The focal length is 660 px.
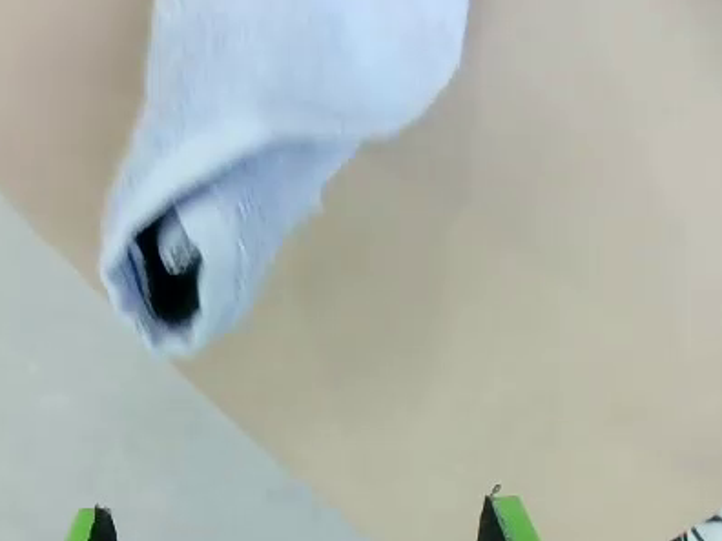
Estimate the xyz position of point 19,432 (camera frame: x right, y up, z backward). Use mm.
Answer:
(-867, -403, -1487)

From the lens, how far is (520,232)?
0.319m

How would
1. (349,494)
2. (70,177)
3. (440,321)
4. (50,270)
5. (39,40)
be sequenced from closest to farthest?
(39,40) → (70,177) → (440,321) → (349,494) → (50,270)

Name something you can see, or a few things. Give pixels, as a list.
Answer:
- light blue towel (283, 79)

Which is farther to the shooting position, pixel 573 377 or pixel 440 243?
pixel 573 377

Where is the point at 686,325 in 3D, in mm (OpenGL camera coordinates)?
(185, -27, -344)

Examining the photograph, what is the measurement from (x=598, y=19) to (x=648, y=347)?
0.181 metres

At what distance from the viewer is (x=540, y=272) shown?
1.079 ft

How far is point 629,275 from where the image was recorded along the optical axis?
33.0cm

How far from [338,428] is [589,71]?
236 millimetres

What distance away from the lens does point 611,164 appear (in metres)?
0.303

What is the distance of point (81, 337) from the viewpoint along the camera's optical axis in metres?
1.358

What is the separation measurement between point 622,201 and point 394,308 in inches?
5.06

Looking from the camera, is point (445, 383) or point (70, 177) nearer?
point (70, 177)

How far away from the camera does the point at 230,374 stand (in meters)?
0.357

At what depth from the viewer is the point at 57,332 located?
135.0 centimetres

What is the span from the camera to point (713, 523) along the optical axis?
1.798ft

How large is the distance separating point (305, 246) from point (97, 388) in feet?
4.184
